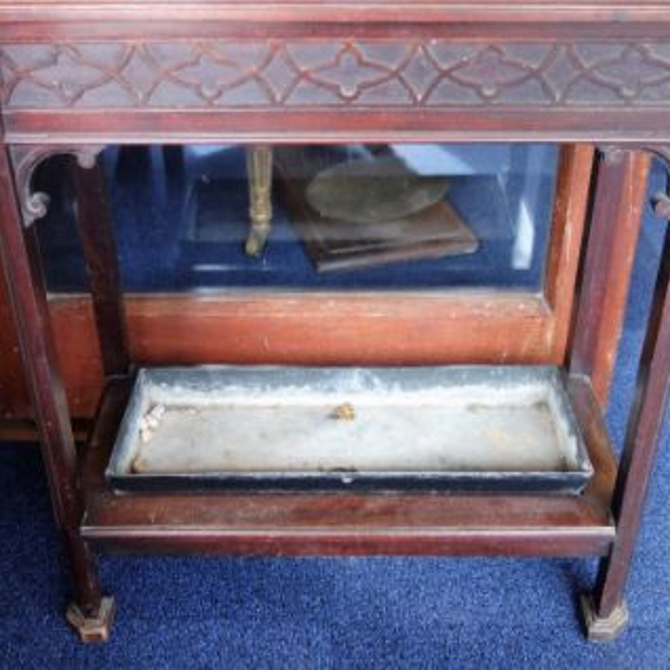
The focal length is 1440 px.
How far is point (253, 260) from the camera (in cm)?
181.4
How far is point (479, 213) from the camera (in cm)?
189.9
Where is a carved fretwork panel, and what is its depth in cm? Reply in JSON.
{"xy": [348, 76], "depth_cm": 119.3}
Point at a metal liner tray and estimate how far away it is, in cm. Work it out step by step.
Position in the image: (350, 430)
Edge pixels: (119, 430), (578, 430)
Size in pixels = 578 - 119 = 459 px
Actual size ≈ 49.9 cm
Depth = focal length × actual size / size in pixels = 1440 × 49.9 / 459 = 156.5 cm
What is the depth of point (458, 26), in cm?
117.7
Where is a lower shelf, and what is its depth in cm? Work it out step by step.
Position in the image: (348, 510)
Edge pixels: (87, 506), (609, 515)
Size in pixels = √((609 - 87)² + (515 - 506)²) = 522 px
Actual size ≈ 51.8 cm
Depth = focal length × actual size / size in pixels = 1440 × 51.8 / 522 = 142.9 cm
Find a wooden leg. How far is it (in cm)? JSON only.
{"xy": [664, 331], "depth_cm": 131.5}
